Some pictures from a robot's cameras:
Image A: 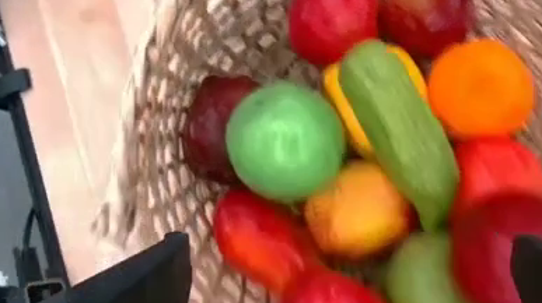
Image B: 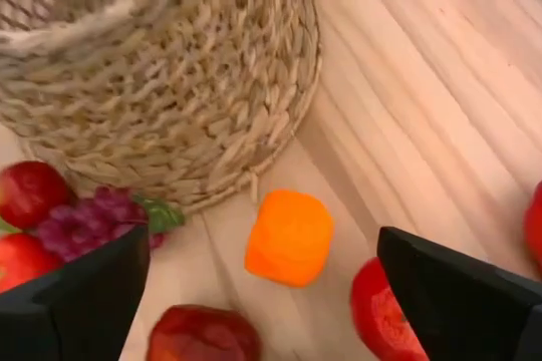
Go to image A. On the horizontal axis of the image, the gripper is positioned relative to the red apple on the left.
